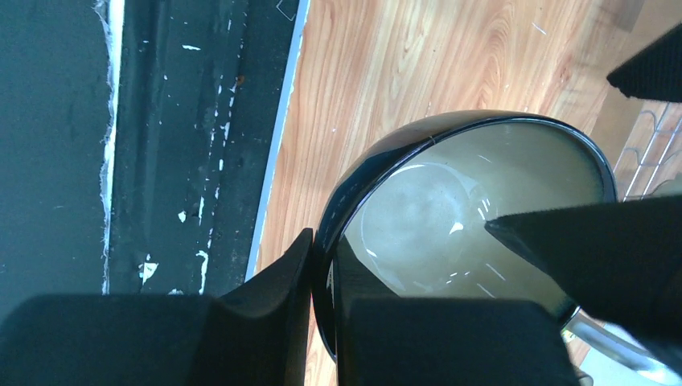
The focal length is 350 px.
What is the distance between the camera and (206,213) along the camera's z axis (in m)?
0.233

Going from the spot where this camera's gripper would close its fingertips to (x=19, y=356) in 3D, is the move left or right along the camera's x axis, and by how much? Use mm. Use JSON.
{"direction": "left", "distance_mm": 22}

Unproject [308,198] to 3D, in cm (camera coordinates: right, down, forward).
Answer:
(-2.2, 0.6, 26.3)

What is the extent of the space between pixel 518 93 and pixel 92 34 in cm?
32.5

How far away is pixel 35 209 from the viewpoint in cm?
18.5

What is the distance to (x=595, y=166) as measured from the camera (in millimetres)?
125

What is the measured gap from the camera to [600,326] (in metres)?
0.334

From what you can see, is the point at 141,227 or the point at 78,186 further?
the point at 141,227

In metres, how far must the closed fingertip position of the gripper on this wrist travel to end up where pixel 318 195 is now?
0.118

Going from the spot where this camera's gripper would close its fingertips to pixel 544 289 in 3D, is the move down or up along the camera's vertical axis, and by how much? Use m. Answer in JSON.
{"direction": "down", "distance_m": 0.026}

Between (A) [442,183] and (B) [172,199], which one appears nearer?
(A) [442,183]

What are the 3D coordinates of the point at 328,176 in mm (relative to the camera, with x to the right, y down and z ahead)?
(-7, -11, 264)

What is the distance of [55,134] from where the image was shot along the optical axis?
0.177 meters

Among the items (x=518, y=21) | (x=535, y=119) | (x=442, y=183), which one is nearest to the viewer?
(x=535, y=119)

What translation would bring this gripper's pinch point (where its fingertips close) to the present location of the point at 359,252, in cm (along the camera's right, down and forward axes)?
(1.6, 0.9, 1.3)

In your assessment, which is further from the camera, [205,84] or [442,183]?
[205,84]

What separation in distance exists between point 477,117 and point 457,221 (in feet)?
0.247

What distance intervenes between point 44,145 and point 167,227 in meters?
0.078

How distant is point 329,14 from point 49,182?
0.612 feet

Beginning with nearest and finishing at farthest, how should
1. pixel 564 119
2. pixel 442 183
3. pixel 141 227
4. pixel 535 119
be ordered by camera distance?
pixel 535 119 → pixel 442 183 → pixel 141 227 → pixel 564 119

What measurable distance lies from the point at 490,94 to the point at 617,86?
18.3cm

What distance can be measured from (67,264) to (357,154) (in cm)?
20.0

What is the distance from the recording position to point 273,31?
0.726ft

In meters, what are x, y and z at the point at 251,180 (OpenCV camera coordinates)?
(-0.060, -0.007, 0.240)

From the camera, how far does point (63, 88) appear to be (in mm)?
171

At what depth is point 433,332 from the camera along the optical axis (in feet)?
0.104

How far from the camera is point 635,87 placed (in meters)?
0.124
